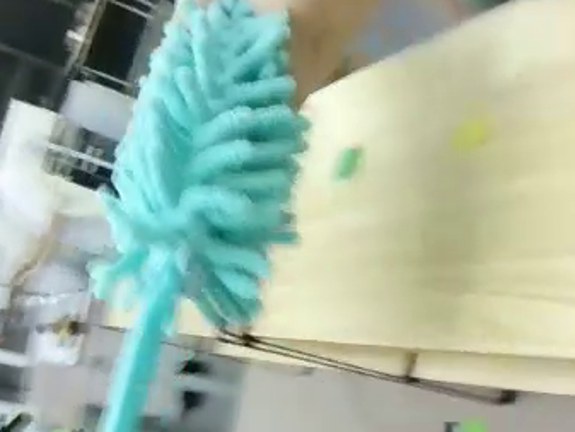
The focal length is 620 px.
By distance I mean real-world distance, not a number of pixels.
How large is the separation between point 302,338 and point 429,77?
0.189 meters

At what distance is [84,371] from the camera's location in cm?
214.2

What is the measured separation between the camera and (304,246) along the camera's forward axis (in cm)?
43.3

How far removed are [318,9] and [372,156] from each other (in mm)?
157

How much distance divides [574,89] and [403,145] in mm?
122

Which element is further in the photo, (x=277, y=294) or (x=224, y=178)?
(x=277, y=294)

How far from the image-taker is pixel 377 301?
350mm

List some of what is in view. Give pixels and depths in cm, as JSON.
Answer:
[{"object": "duster", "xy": [200, 188], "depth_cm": 22.5}]

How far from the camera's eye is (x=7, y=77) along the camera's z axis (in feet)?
17.936

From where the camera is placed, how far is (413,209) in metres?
0.348

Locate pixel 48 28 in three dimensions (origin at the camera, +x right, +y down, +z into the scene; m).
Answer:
(-2.309, -1.902, 5.589)

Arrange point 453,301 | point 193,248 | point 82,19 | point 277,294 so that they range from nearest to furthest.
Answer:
point 193,248 < point 453,301 < point 277,294 < point 82,19

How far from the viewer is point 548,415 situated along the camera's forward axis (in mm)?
580

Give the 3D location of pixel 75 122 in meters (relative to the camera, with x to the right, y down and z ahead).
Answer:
(-1.652, -0.767, 4.637)

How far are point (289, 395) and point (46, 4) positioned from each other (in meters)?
5.643

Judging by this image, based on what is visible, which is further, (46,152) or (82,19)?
(82,19)

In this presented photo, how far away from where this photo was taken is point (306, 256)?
0.429 meters

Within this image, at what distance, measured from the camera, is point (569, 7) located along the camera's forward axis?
28.8cm
